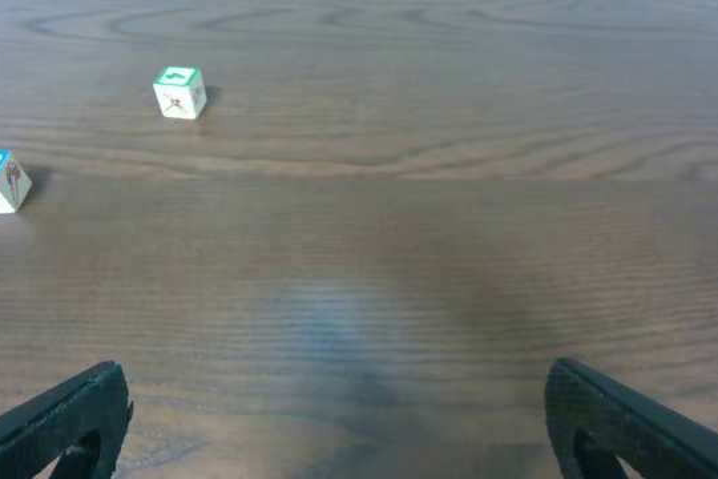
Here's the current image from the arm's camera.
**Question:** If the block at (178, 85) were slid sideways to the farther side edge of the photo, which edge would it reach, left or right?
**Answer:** right

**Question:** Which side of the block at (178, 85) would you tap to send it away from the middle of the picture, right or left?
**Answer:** right

